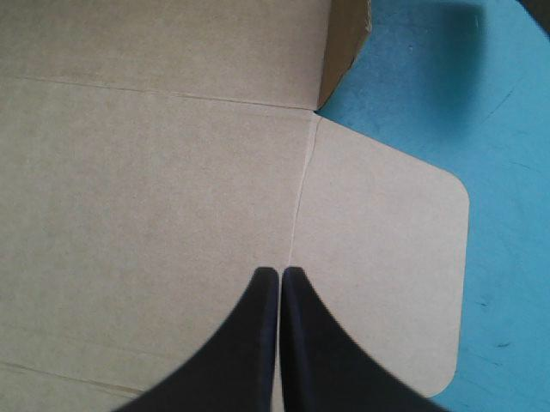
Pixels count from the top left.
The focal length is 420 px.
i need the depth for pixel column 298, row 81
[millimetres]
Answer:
277 mm
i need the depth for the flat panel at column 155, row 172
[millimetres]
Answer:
268 mm
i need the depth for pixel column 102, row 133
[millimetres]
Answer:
276 mm
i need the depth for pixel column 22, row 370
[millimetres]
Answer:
243 mm
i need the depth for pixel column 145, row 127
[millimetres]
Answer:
276 mm
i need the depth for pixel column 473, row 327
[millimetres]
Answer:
236 mm
